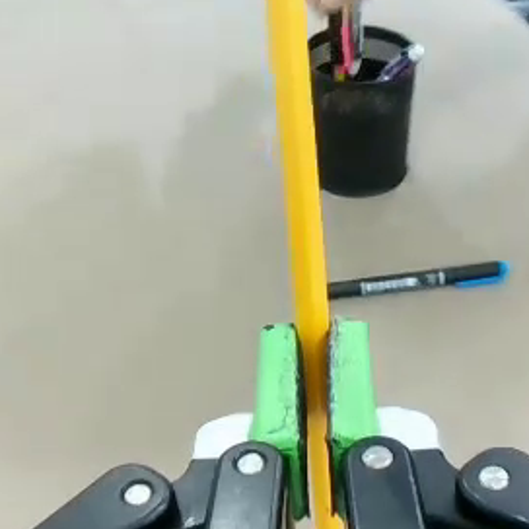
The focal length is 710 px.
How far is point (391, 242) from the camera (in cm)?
47.7
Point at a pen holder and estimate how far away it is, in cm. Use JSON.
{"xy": [360, 111], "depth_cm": 46.6}
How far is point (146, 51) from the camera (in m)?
0.676
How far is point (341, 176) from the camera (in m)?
0.505
